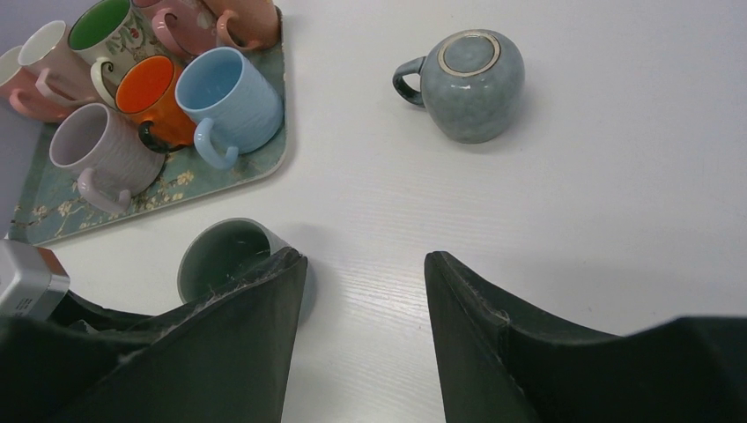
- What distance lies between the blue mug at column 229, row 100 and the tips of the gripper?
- Around 32.5 cm
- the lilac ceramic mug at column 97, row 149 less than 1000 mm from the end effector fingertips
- Yes
